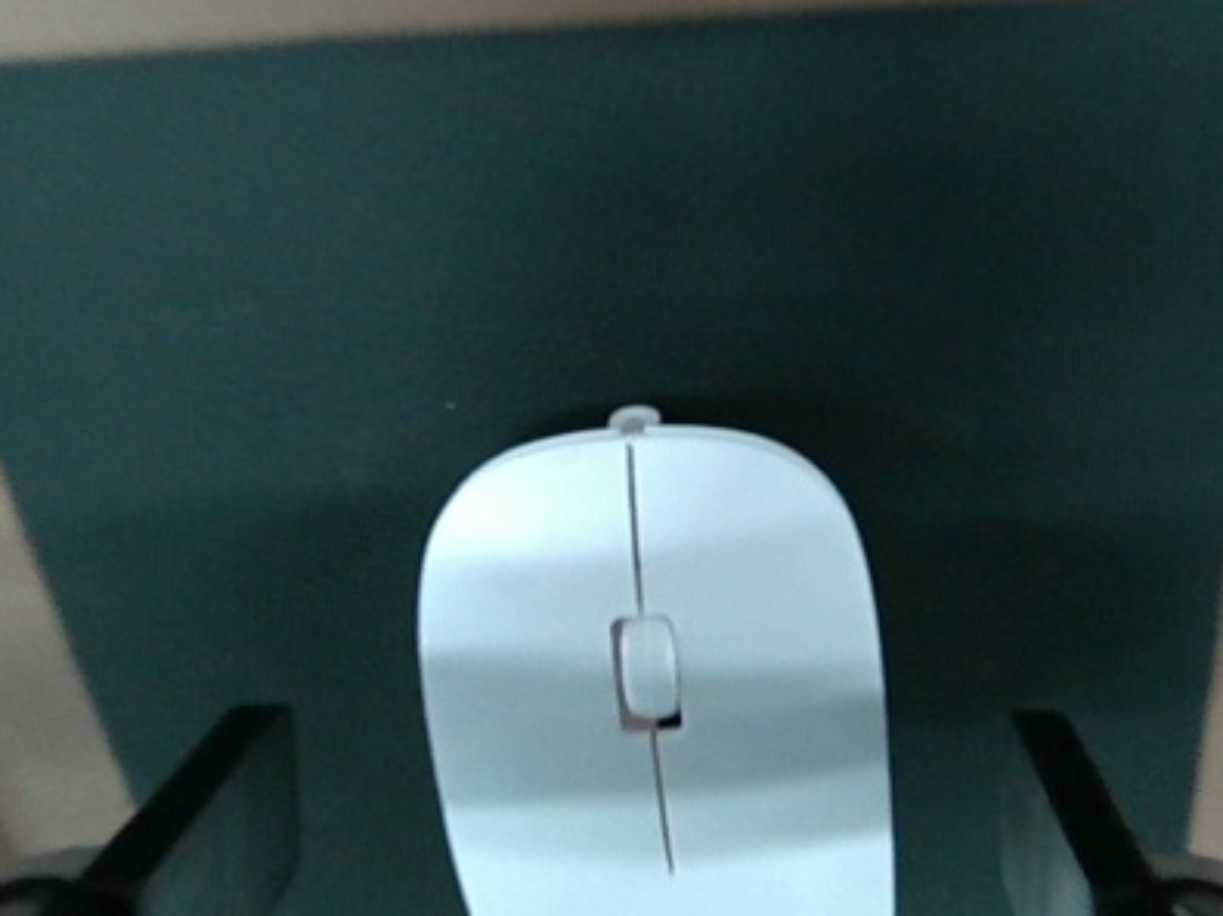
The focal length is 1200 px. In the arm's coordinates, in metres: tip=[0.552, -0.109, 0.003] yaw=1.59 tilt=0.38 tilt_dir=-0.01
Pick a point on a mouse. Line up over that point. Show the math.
Mouse: at (645, 604)
Going straight down, the gripper lands at: (652, 739)
Gap right in the picture ≈ 0.000 m
Gap up in the picture ≈ 0.024 m
Picture right, in the arm's axes = (cos(yaw), sin(yaw)) = (cos(1.59), sin(1.59)) = (-0.019, 1.000)
Picture up, in the arm's axes = (-sin(yaw), cos(yaw)) = (-1.000, -0.019)
Move = gap right * picture right + gap up * picture up = 0.000 * (-0.019, 1.000) + 0.024 * (-1.000, -0.019) = (-0.024, 0.000) m
New position = tip + move = (0.552, -0.109) + (-0.024, 0.000) = (0.528, -0.109) m
Distance to move = sqrt((-0.024)^2 + 0.000^2) = 0.024 m
Already lined up (within 0.02 m)? 0.024 >= 0.02, so no
